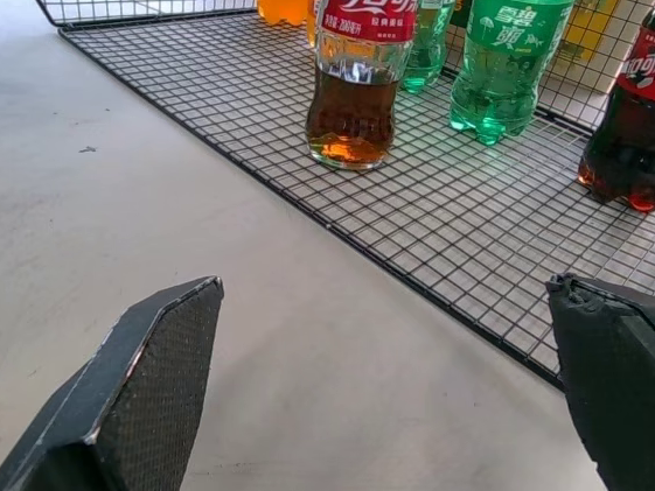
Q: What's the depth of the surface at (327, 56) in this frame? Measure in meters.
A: About 0.253 m.
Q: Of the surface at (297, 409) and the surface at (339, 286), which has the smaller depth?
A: The surface at (297, 409).
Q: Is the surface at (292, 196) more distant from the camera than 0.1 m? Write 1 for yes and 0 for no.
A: 1
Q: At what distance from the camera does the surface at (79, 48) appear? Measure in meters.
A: About 0.378 m.
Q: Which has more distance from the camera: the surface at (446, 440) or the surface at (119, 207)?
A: The surface at (119, 207).
